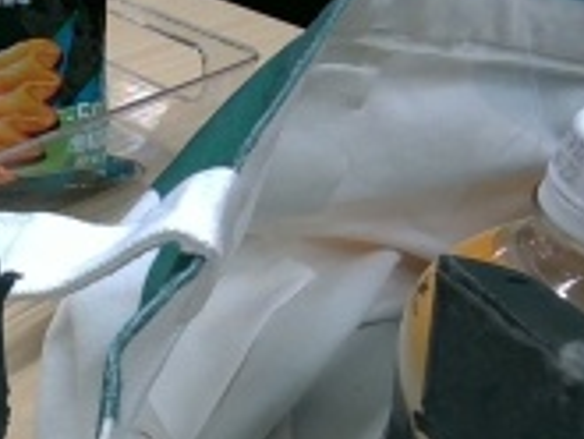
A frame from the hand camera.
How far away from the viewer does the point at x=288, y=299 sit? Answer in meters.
Roughly 0.324 meters.
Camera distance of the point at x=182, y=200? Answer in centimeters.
Roughly 14.9 centimeters.
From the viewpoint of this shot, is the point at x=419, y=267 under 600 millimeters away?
Yes.
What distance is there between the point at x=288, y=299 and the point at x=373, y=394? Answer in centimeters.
Roughly 5.1 centimeters.
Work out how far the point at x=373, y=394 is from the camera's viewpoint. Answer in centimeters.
Roughly 30.8 centimeters.
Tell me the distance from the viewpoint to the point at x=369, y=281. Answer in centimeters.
Roughly 34.4 centimeters.
